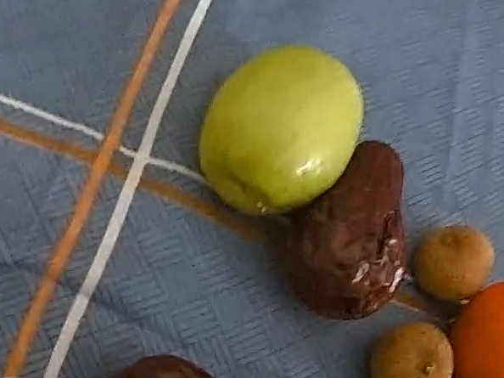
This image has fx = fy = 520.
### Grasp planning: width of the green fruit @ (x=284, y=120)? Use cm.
Just about 3.9 cm.

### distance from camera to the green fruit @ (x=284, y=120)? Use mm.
The camera is 123 mm from the green fruit @ (x=284, y=120).

